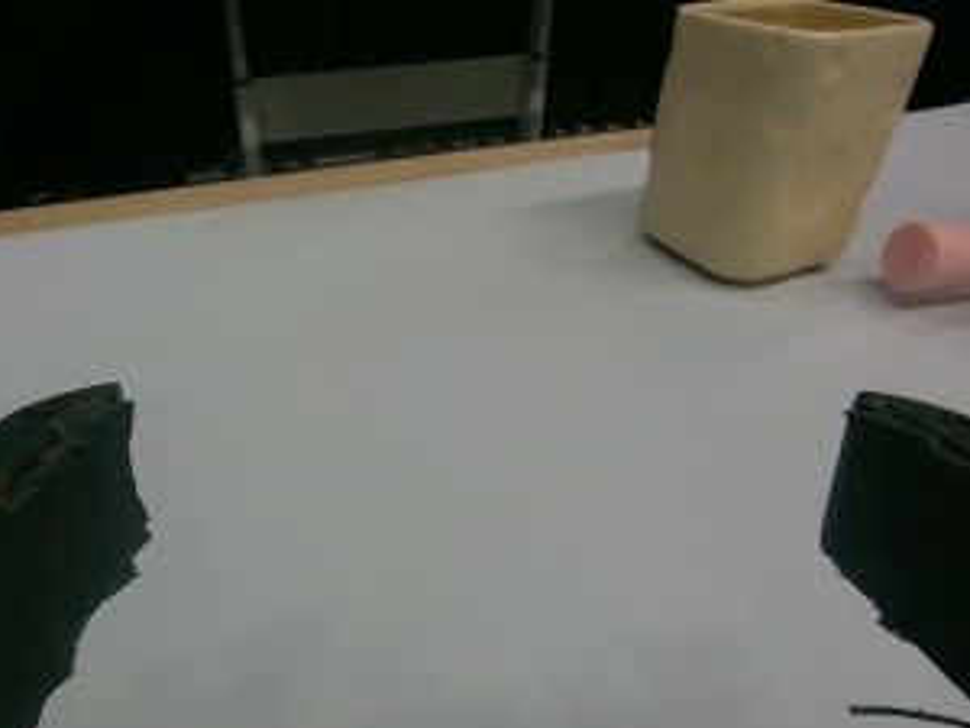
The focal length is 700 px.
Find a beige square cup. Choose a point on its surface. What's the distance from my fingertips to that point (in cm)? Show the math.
Where the fingertips would meet: at (473, 435), depth ≈ 11.4 cm
Beige square cup: at (793, 72), depth ≈ 27.5 cm
Forward = object depth − fingertip depth = 27.5 − 11.4 = 16.1 cm
Right of the fingertips ≈ 14.0 cm
Down from the fingertips ≈ -13.2 cm
Straight-line distance = √(forward² + right² + down²) = √(16.1² + 14.0² + (-13.2)²) = 25.1 cm
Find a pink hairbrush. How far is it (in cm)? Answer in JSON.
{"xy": [939, 253], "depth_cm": 30.0}
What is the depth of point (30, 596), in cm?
6.8
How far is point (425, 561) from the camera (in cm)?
20.3
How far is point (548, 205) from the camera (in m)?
0.416
